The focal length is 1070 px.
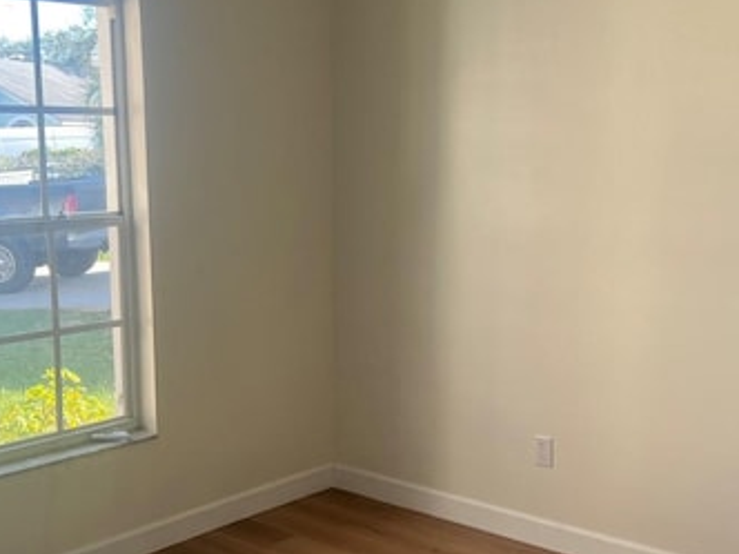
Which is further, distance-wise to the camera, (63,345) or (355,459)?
(355,459)

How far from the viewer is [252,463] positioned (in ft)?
12.9

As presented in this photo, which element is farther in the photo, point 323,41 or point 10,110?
point 323,41

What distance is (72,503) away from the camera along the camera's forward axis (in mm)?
3337

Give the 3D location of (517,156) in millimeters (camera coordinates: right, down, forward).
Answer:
(489, -397, 3606)

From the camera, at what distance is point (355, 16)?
13.1 feet

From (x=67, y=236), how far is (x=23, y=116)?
1.31ft

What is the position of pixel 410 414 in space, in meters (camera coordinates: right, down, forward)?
(0.15, 0.52, 4.02)

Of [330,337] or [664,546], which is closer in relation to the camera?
[664,546]

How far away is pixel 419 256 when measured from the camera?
12.8 ft

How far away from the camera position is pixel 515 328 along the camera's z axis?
12.1 feet

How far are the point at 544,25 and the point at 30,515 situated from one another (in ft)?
7.35

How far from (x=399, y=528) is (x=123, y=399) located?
1.10 meters

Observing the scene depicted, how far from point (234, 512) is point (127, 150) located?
1376mm

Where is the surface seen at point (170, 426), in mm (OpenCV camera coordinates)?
(-684, 512, 3614)

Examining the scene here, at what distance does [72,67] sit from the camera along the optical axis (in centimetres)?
333

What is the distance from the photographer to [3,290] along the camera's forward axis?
3163 mm

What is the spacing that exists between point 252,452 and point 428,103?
1424 mm

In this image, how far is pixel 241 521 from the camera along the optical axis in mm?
3879

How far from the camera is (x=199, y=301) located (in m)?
3.68

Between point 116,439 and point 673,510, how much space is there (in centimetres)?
180
